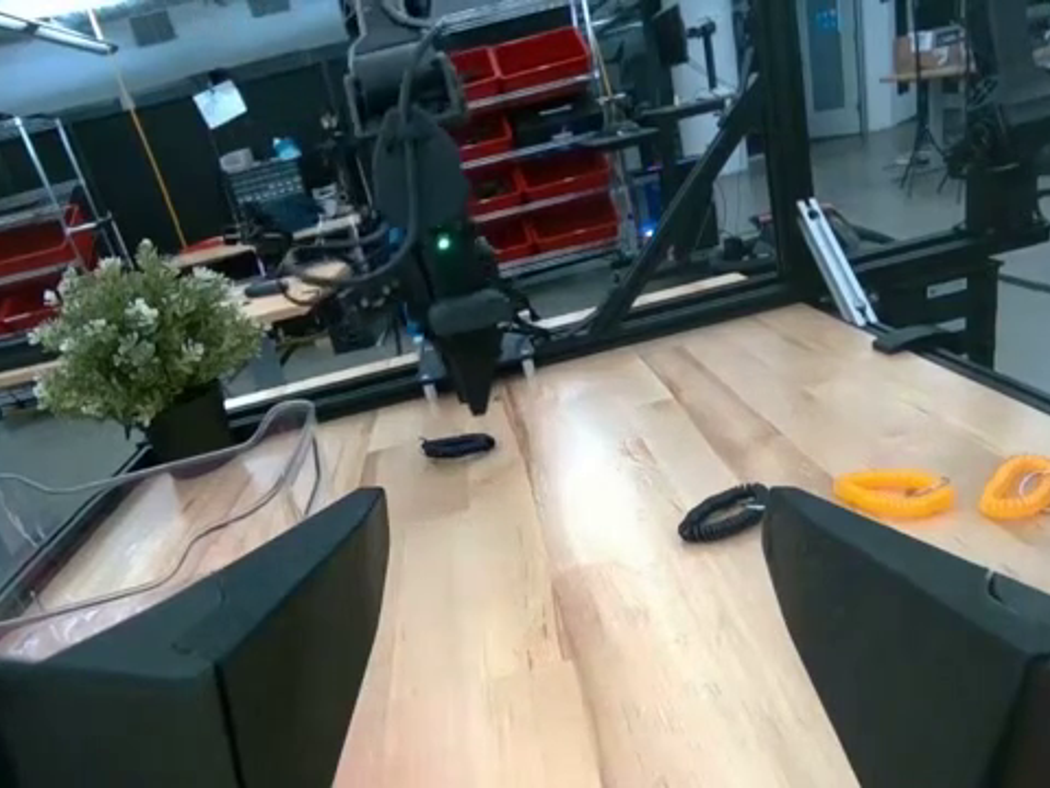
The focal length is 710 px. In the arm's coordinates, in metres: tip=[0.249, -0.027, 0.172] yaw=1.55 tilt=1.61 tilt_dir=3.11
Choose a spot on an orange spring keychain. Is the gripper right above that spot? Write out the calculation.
Orange spring keychain: at (908, 493)
Going straight down, the gripper lands: below the picture
Error right in the picture ~ 0.187 m
Error up in the picture ~ 0.279 m
Picture right, in the arm's axes = (cos(yaw), sin(yaw)) = (cos(1.55), sin(1.55)) = (0.021, 1.000)
Picture up, in the arm's axes = (-sin(yaw), cos(yaw)) = (-1.000, 0.021)
Move = error right * picture right + error up * picture up = 0.187 * (0.021, 1.000) + 0.279 * (-1.000, 0.021) = (-0.275, 0.193) m
Goal = tip + move = (0.249, -0.027) + (-0.275, 0.193) = (-0.026, 0.166) m
Length of the move = sqrt((-0.275)**2 + 0.193**2) = 0.336 m
Lined up (within 0.02 m)? 0.336 >= 0.02, so no
